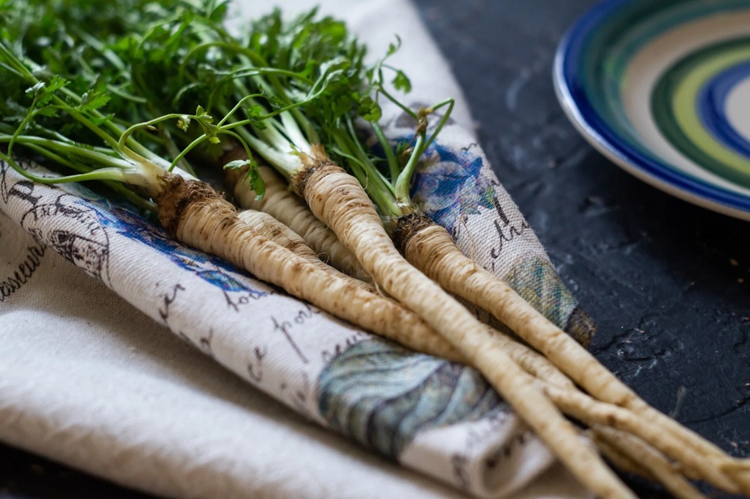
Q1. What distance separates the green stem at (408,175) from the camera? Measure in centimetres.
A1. Maybe 47.0 centimetres.

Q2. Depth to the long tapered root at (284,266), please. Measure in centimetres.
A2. Around 43.5 centimetres.

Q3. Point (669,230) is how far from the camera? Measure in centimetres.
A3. The depth is 51.0 centimetres.

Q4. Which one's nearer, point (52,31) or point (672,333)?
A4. Point (672,333).

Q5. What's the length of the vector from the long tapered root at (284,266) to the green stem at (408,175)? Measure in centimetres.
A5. approx 7.1 centimetres

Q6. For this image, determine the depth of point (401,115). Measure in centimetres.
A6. About 52.1 centimetres.

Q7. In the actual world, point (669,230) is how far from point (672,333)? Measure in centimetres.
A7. Around 6.7 centimetres, point to point.

